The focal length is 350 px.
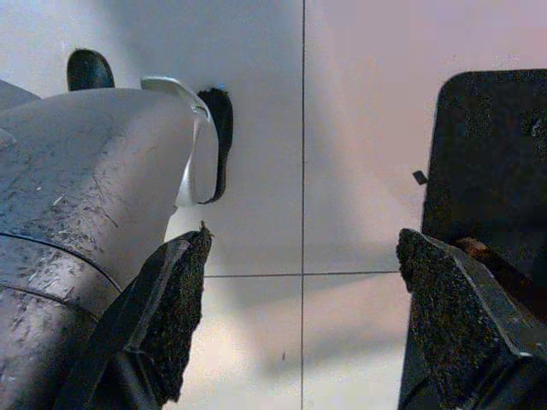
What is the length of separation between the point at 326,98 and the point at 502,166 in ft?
1.15

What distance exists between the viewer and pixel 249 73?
0.56m

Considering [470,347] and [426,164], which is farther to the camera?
[426,164]

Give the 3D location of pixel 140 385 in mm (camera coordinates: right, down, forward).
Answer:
(-26, 36, 67)

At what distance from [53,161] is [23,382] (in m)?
0.06

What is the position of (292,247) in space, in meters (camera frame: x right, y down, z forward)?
(0.037, 0.090, 0.674)

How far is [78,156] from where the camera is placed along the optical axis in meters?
0.11

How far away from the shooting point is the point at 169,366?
0.246ft

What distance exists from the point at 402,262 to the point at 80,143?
0.380 ft

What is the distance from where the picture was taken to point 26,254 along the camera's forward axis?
80mm

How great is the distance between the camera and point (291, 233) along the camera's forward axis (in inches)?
26.18

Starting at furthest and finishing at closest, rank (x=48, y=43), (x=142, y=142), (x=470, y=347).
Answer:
(x=48, y=43)
(x=142, y=142)
(x=470, y=347)

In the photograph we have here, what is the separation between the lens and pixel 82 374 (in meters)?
0.06

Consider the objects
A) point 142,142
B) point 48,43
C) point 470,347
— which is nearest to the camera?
point 470,347

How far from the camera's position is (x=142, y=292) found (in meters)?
0.07

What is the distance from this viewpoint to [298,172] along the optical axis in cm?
62.3

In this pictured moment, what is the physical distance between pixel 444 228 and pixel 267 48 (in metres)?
0.46

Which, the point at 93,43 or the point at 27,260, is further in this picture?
the point at 93,43

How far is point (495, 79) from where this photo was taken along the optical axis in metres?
0.58

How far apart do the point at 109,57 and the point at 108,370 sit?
0.57m

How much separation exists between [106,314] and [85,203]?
4.1cm

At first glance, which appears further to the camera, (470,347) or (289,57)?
(289,57)

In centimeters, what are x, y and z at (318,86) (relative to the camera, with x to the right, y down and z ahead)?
(7.4, -19.0, 57.4)
